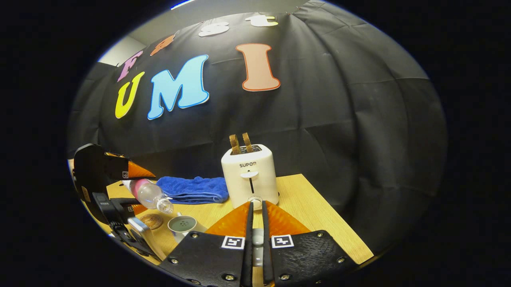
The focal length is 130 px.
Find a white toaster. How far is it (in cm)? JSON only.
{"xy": [247, 166], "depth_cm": 26.5}
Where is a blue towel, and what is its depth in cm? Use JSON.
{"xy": [199, 190], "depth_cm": 37.0}
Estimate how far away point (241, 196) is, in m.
0.278
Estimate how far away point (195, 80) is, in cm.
43.8
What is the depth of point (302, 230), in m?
0.071
